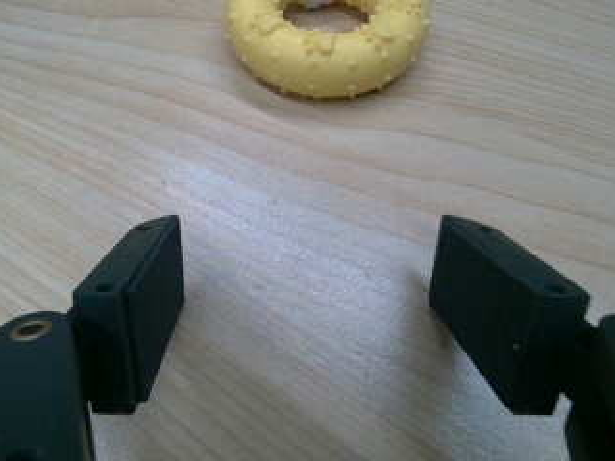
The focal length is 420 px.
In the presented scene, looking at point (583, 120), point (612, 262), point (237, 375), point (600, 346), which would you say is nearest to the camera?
point (600, 346)

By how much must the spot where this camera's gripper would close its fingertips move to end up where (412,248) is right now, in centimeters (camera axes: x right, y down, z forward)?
(2.9, -0.4, 0.3)

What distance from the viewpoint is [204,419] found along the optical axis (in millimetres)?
91

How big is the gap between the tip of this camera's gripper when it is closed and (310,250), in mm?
3

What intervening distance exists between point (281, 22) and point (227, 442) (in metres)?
0.12

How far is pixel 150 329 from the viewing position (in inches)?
2.80

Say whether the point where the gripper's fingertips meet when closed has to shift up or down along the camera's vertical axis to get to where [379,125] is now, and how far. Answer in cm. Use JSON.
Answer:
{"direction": "up", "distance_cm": 4.2}

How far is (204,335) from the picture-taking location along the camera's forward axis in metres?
0.10

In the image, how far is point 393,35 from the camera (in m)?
0.13

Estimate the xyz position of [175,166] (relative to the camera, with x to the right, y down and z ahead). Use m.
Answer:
(-0.040, -0.020, 0.124)

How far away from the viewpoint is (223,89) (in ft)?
0.46

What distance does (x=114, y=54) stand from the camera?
0.480ft

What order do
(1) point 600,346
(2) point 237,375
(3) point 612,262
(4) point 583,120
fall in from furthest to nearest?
(4) point 583,120, (3) point 612,262, (2) point 237,375, (1) point 600,346

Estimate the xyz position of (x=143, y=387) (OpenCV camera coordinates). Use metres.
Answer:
(-0.027, 0.026, 0.067)

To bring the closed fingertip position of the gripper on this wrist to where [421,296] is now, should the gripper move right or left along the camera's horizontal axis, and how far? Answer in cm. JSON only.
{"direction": "right", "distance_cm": 2.9}

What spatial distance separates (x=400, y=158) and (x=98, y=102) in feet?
0.33

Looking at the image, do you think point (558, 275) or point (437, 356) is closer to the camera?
point (558, 275)

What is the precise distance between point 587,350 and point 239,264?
75mm

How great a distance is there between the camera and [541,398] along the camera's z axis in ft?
0.23

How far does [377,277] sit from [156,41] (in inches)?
4.66

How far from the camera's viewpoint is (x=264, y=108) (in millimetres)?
138

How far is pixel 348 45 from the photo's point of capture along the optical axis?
124 mm

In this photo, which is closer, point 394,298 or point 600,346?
point 600,346

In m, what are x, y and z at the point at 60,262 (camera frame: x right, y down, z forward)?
(-0.067, 0.009, 0.107)

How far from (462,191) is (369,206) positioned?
1.11 inches

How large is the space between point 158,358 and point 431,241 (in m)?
0.08
